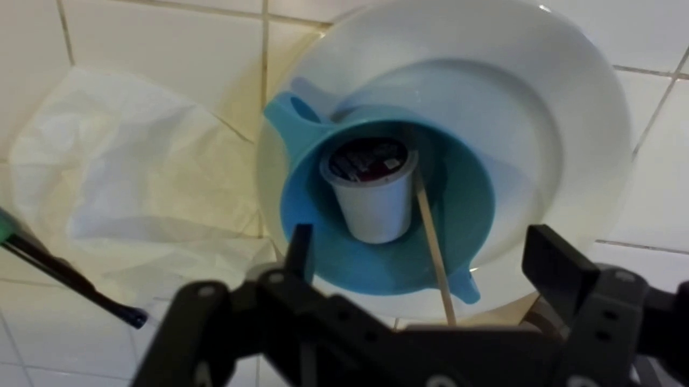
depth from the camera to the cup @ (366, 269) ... 20.9 centimeters
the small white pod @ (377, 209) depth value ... 19.5 centimeters
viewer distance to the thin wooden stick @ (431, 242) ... 19.7 centimeters
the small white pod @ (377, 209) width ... 4.3 centimeters
